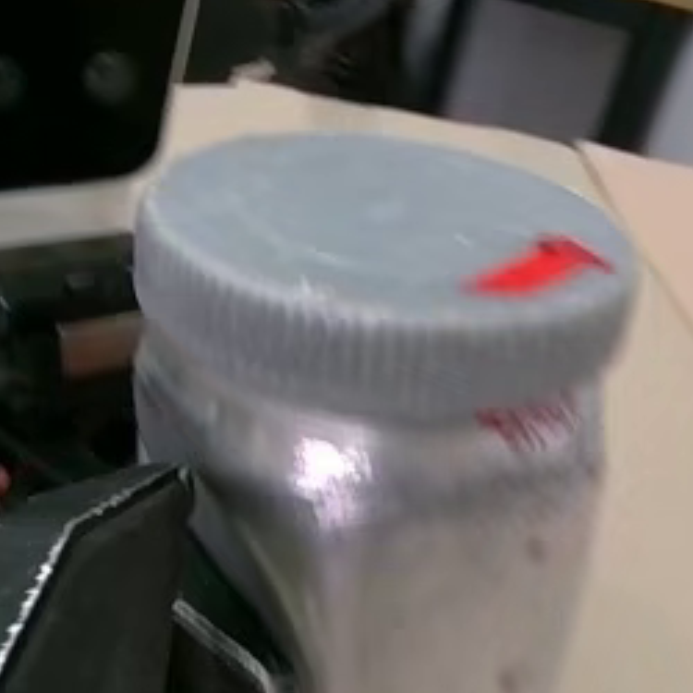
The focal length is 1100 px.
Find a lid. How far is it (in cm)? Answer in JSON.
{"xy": [383, 259], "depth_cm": 11.4}
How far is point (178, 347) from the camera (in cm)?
11.6
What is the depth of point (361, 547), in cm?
11.0
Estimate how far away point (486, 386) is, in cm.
10.7
